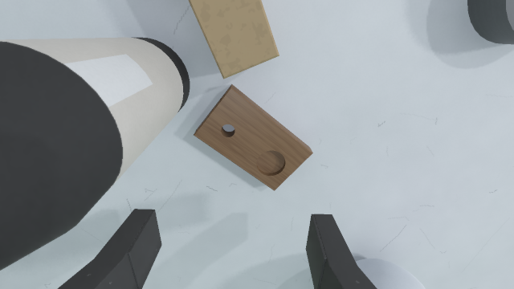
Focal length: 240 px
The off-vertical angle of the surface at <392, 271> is 12 degrees.
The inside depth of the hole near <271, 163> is 0.3cm.
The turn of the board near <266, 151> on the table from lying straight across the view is 40 degrees.
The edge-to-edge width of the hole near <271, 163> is 1.7cm.
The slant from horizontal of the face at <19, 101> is 72 degrees.
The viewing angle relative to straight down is 25 degrees.
